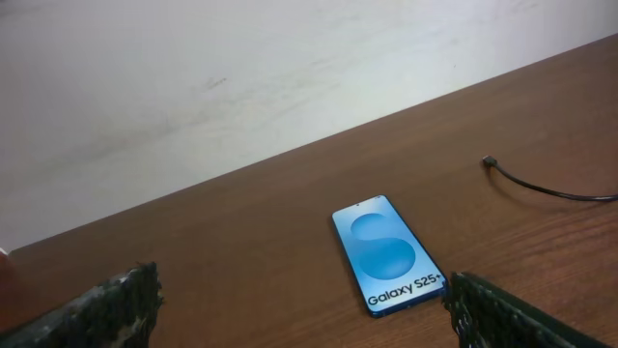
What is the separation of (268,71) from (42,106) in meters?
0.396

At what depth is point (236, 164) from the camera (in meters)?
0.637

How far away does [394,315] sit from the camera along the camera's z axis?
272 millimetres

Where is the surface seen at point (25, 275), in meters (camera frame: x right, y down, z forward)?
(-0.490, 0.173, 0.535)

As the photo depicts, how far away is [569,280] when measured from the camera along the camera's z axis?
25.2 centimetres

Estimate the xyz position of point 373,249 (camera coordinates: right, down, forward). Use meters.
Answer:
(0.067, 0.080, 0.337)

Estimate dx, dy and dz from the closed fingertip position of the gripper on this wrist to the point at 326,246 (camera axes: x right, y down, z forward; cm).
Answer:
(2.0, 5.1, 27.7)

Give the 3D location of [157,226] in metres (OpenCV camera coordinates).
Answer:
(-0.263, 0.089, 0.539)

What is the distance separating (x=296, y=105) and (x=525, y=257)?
445 millimetres

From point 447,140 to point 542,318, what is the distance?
46.6 cm

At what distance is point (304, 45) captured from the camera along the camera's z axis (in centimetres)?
56.2

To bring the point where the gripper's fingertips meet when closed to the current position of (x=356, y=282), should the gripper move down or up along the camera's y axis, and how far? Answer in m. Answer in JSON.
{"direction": "down", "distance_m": 0.074}

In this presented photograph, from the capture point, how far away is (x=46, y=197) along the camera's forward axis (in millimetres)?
603

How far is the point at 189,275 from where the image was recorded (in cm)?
40.1

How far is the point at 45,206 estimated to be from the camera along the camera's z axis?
610 mm

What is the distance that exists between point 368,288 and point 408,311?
0.041m

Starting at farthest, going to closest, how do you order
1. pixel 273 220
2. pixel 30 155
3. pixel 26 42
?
pixel 30 155 > pixel 26 42 > pixel 273 220

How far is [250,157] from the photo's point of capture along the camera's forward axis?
63.5 centimetres

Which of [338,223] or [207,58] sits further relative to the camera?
[207,58]

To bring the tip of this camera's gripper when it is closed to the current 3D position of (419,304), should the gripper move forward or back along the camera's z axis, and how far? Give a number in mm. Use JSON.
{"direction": "forward", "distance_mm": 178}

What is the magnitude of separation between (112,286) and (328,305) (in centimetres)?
25.6

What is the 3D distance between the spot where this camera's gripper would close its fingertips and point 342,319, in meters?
0.214

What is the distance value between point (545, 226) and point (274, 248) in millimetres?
293

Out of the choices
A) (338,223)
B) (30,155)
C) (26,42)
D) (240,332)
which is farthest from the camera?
(30,155)

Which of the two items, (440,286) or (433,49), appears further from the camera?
(433,49)

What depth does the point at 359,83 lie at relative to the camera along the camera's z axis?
1.998 ft

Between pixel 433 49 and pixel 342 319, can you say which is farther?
pixel 433 49
